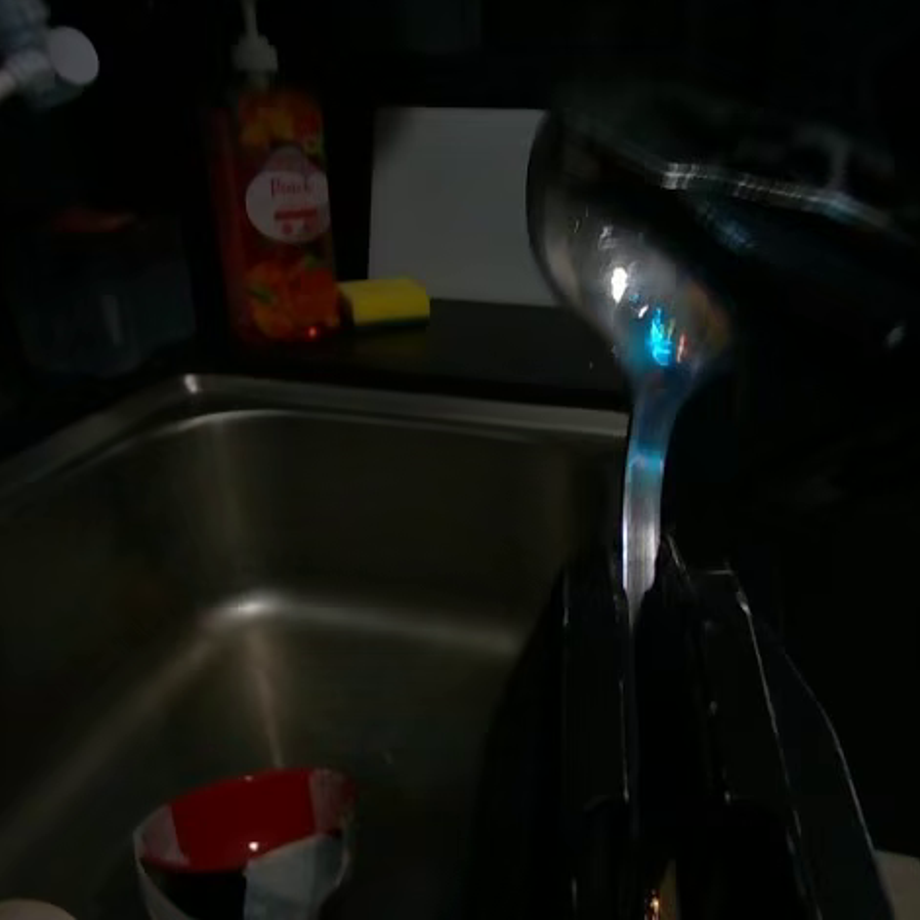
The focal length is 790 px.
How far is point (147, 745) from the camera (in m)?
0.517
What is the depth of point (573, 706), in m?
0.071
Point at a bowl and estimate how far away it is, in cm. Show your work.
Position in the image: (266, 862)
Endpoints: (135, 843), (352, 843)
Size in the image = 352 - 135 = 217 px
Actual size ≈ 11.3 cm
Depth = focal length * actual size / size in the image = 790 * 11.3 / 217 = 41.1 cm
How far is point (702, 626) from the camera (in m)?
0.079
